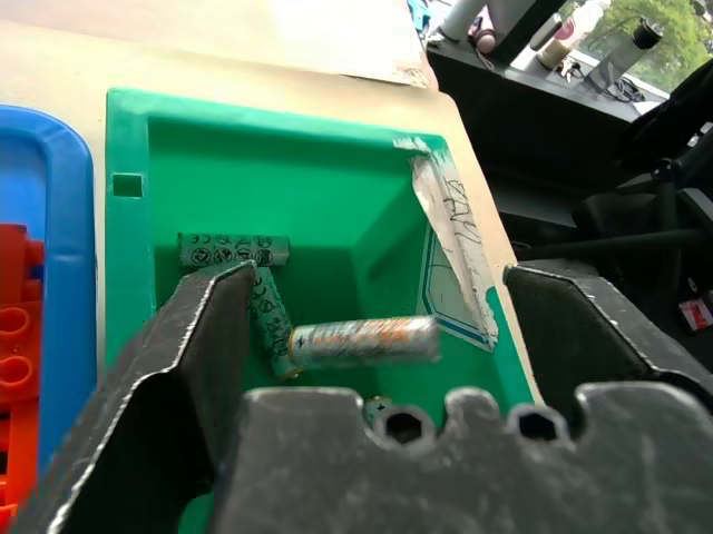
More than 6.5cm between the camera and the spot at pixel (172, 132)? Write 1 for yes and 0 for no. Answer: 1
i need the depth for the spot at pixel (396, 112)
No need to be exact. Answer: The camera sees the spot at pixel (396, 112) at a depth of 34cm.
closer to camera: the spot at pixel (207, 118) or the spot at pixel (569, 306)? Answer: Of the spot at pixel (207, 118) and the spot at pixel (569, 306), the lower depth value goes to the spot at pixel (569, 306).
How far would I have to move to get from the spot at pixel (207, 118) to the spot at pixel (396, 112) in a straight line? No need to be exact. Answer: From the spot at pixel (207, 118) to the spot at pixel (396, 112) it is 21cm.
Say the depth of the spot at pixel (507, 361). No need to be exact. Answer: From the lens, the spot at pixel (507, 361) is about 16cm away.
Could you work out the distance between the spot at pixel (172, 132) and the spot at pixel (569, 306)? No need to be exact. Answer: In the real scene, the spot at pixel (172, 132) and the spot at pixel (569, 306) are separated by 14cm, point to point.
